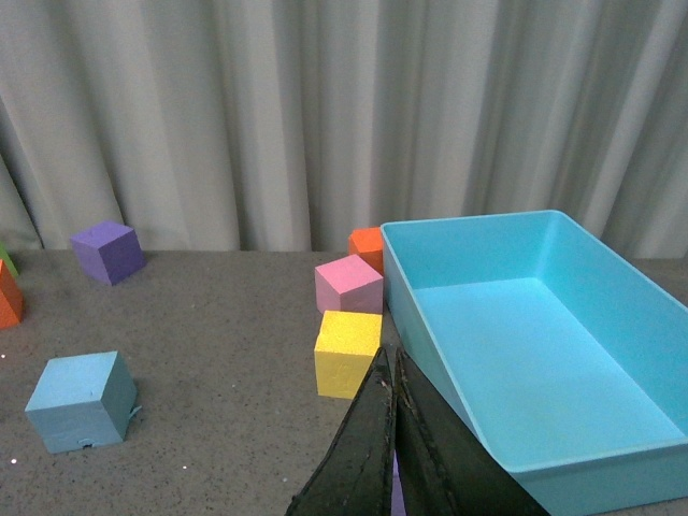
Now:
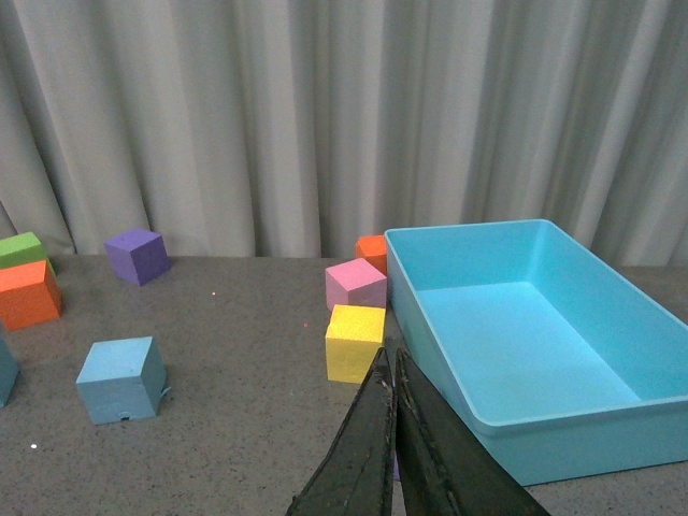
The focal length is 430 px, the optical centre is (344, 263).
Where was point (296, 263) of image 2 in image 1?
[283, 258]
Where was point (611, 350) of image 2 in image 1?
[631, 358]
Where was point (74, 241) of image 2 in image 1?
[40, 235]
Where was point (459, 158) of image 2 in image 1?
[461, 142]
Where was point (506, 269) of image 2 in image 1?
[513, 264]
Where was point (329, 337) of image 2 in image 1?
[319, 350]
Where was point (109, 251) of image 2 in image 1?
[76, 247]
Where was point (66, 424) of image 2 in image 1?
[18, 453]
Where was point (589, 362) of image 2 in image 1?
[606, 371]
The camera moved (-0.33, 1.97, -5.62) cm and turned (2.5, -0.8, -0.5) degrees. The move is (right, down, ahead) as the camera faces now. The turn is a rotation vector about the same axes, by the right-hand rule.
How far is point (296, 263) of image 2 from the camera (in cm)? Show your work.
Match in image 1: (283, 258)
Lens distortion: small
Without the rotation = (283, 258) rotated by (-2.5, 0.8, 0.5) degrees = (289, 276)
Parallax in y = 276 - 263 = 13 px
Pixels from centre = 276 - 263 = 13 px
Depth = (focal length * move down - pixels from centre * move ahead) / parallax = (430 * 1.97 - 13 * (-5.62)) / 13 = (847.1 - (-73.06)) / 13 = 920.16 / 13 = 70.8 cm
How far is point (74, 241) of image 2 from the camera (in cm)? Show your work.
Match in image 1: (40, 235)
Lens distortion: small
Without the rotation = (40, 235) rotated by (-2.5, 0.8, 0.5) degrees = (50, 251)
Parallax in x = 50 - 74 = -24 px
Pixels from centre = 50 - 344 = -294 px
Depth = (focal length * move right - pixels from centre * move ahead) / parallax = (430 * (-0.33) - (-294) * (-5.62)) / (-24) = (-141.9 - 1652.28) / (-24) = -1794.18 / (-24) = 74.8 cm
